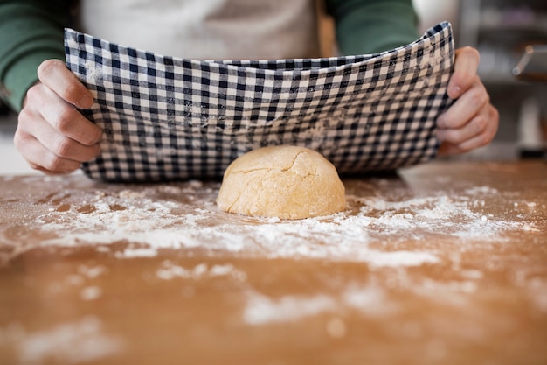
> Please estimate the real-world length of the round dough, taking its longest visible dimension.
9.7cm
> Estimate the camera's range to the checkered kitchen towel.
55.2cm
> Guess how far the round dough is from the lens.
54.4cm
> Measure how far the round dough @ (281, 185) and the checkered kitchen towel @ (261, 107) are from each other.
6.5cm
